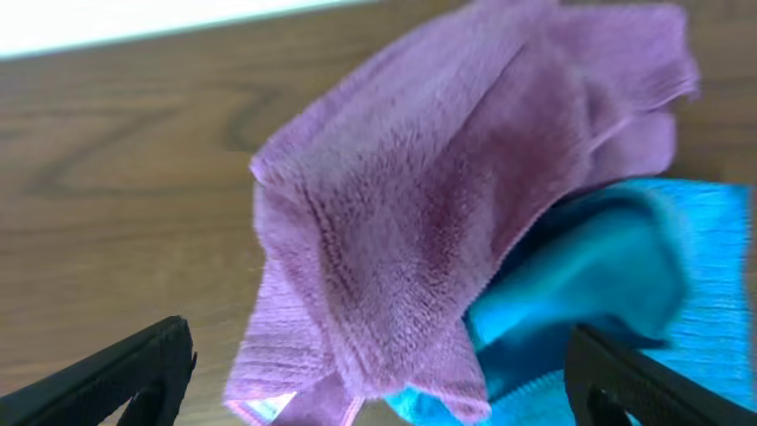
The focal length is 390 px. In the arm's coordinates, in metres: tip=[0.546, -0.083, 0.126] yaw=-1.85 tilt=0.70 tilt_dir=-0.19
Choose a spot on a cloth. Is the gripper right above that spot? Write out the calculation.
Cloth: at (500, 114)
Going straight down, the gripper lands at: (385, 339)
Error right in the picture ~ 0.055 m
Error up in the picture ~ 0.105 m
Picture right, in the arm's axes = (cos(yaw), sin(yaw)) = (cos(-1.85), sin(-1.85)) = (-0.276, -0.961)
Picture up, in the arm's axes = (-sin(yaw), cos(yaw)) = (0.961, -0.276)
Move = error right * picture right + error up * picture up = 0.055 * (-0.276, -0.961) + 0.105 * (0.961, -0.276) = (0.086, -0.082) m
Goal = tip + move = (0.546, -0.083) + (0.086, -0.082) = (0.632, -0.165) m
Length of the move = sqrt(0.086**2 + (-0.082)**2) = 0.119 m
Lined up (within 0.02 m)? 0.119 >= 0.02, so no
